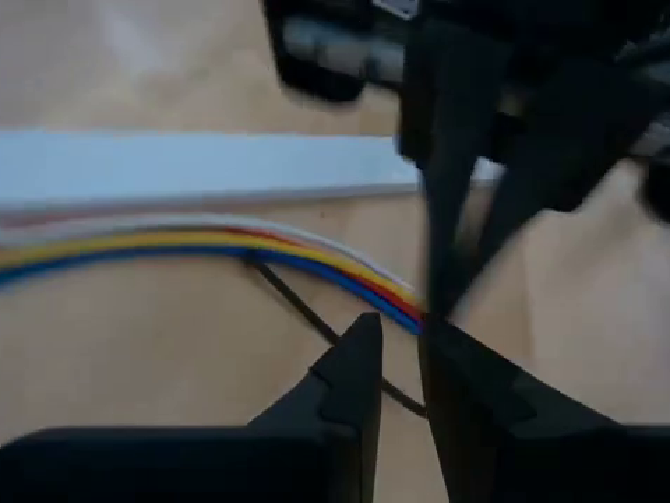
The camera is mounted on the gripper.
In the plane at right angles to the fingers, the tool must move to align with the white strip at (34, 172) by 6.4 in left and 0.8 in up.
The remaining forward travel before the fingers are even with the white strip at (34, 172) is 4.3 in.
